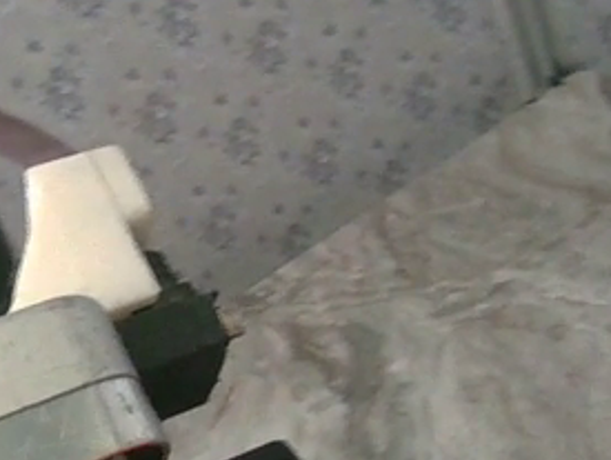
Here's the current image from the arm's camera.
### From the camera's point of view, is the spot at (494, 245) or the spot at (107, 345) farther away? Return JSON.
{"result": "spot at (494, 245)"}

### The spot at (107, 345) and the spot at (489, 343): distance? Use centimetres. Return JSON.
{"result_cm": 55}

### Based on this photo, what's the distance between the spot at (412, 270) and the spot at (552, 105)? Use centimetres. Return JSON.
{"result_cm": 22}

### Which one is more distant from the lens: the spot at (412, 207) or the spot at (403, 387)? Return JSON.
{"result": "spot at (412, 207)"}

### Compute the depth of the spot at (489, 343) in camera coordinates. Use centimetres. Return JSON.
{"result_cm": 63}

### Camera-to-spot at (552, 105) range? Use centimetres. Return JSON.
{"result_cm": 83}

### Tell me how far it is between the spot at (494, 245) and the spot at (403, 387). Use centimetres. Return JSON.
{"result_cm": 15}

### Find the depth of the spot at (412, 270). Use centimetres. Return JSON.
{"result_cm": 72}

